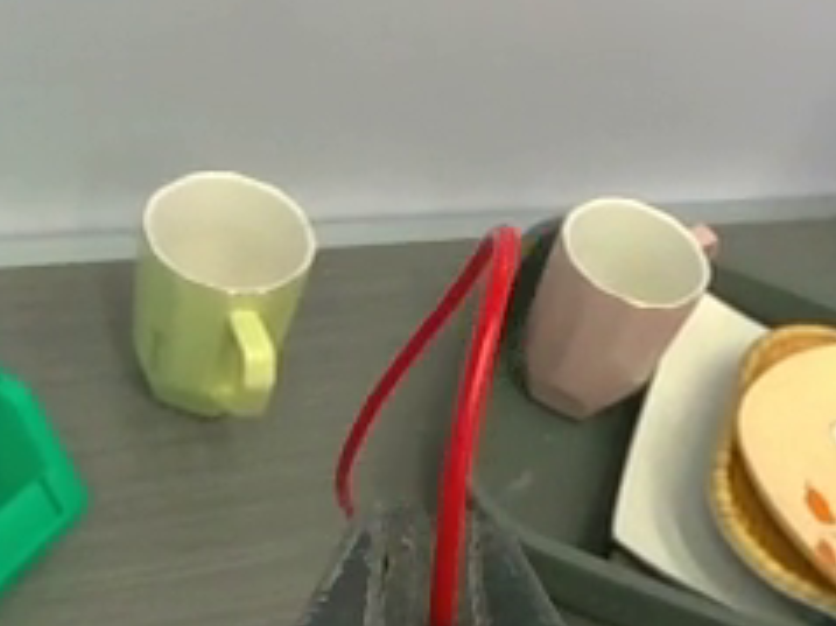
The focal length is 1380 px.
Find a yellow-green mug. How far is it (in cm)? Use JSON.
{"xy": [229, 246], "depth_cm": 70.2}
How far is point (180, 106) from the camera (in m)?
0.764
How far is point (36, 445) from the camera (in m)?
0.619
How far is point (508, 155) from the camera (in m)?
0.890
